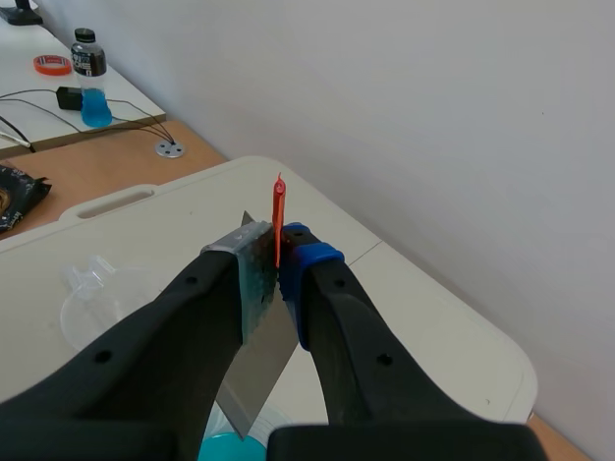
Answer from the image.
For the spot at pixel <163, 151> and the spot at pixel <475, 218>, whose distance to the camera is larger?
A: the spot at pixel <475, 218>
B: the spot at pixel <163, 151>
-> B
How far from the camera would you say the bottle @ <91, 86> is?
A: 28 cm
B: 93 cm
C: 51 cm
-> B
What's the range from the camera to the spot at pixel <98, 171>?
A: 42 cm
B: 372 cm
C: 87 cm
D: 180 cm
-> C
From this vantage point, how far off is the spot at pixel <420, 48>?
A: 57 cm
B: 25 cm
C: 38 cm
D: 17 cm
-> A
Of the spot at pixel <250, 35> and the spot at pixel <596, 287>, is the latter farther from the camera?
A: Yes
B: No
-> B
